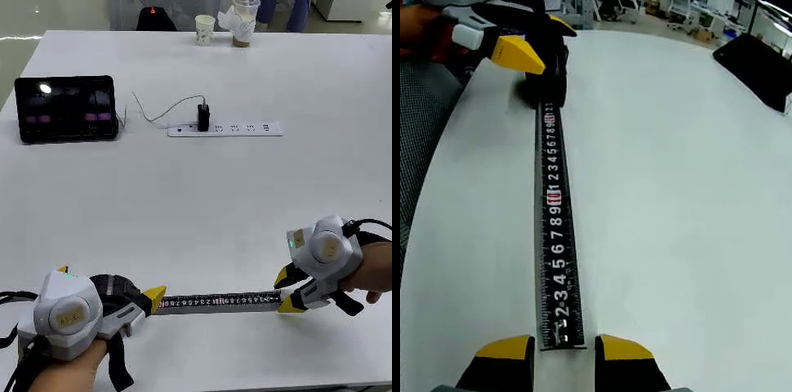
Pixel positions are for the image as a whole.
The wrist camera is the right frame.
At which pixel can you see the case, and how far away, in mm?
(553, 60), 222 mm

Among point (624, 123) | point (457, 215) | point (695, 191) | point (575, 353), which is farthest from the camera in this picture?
point (624, 123)

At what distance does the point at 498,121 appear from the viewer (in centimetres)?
23.1

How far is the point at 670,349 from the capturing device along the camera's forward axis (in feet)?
0.404

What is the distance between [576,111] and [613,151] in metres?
0.073

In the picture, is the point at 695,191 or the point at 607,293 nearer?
the point at 607,293

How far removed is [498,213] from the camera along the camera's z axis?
0.167 m

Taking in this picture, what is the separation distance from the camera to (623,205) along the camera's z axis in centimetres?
18.2

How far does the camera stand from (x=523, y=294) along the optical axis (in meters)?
0.135

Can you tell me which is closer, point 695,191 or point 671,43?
point 695,191

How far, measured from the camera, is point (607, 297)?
0.461 ft

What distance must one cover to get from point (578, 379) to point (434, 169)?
0.728 ft

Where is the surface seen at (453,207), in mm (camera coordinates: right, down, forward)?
(-119, 7, 166)

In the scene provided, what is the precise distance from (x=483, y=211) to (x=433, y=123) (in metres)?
0.185

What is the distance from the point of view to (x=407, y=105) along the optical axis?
0.668 ft

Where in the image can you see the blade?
(557, 219)

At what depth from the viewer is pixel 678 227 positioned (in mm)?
176

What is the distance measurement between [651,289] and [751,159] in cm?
21.1

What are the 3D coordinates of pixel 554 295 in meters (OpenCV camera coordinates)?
(-0.023, 0.059, 0.125)
